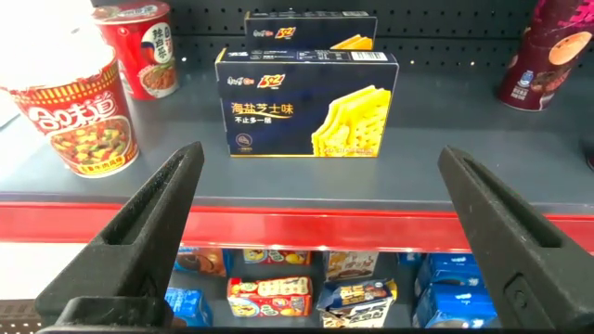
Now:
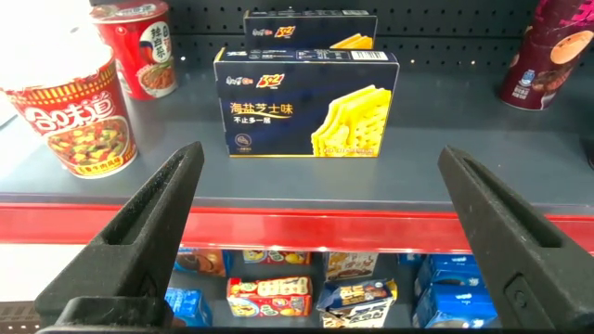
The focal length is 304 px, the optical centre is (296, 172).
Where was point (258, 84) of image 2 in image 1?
[259, 85]
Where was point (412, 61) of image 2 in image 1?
[412, 62]
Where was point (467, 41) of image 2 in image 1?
[466, 42]
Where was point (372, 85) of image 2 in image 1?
[372, 86]
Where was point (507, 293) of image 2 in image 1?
on the gripper
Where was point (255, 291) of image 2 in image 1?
[256, 291]
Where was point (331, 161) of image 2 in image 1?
[331, 161]
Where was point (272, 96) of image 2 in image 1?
[273, 97]
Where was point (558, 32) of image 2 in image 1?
[556, 33]
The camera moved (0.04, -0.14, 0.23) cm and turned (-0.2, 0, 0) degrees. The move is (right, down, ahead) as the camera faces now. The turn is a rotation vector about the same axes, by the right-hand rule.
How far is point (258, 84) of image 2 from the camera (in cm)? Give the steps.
In image 1: (259, 85)
Lens distortion: small
Corrected for the turn = (259, 85) rotated by (0.2, 0, 0) degrees = (259, 84)
Shift in x = 259 - 258 = 1 px, too small to triangulate
Depth: about 27.1 cm
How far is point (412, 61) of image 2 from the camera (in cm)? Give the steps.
In image 1: (412, 62)
Lens distortion: small
Corrected for the turn = (412, 62) rotated by (0.2, 0, 0) degrees = (412, 61)
Shift in x = 412 - 412 = 0 px, too small to triangulate
Depth: about 49.9 cm
